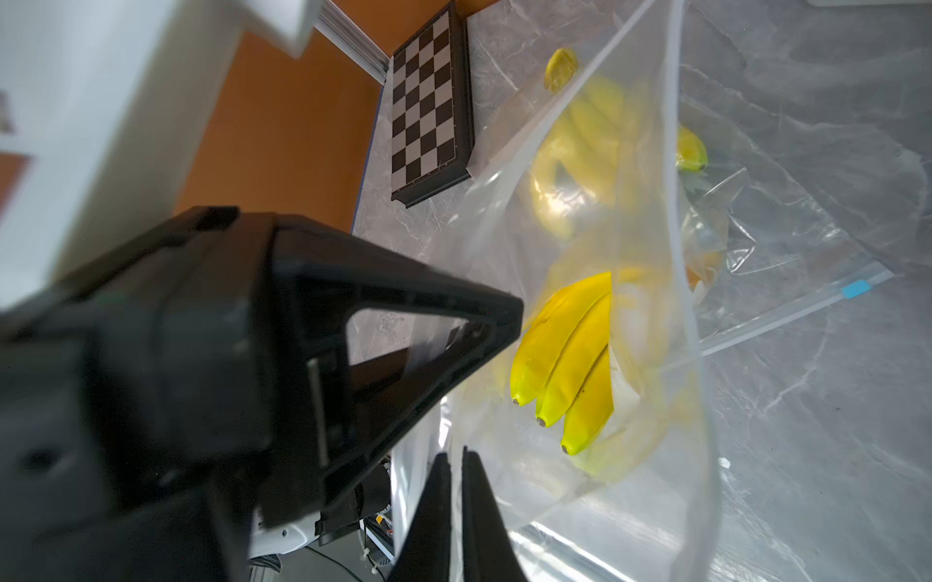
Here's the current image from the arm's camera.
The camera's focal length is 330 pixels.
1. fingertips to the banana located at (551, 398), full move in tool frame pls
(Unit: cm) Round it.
You'd move 8 centimetres to the right, 11 centimetres down and 14 centimetres forward.
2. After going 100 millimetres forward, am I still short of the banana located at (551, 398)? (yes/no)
Yes.
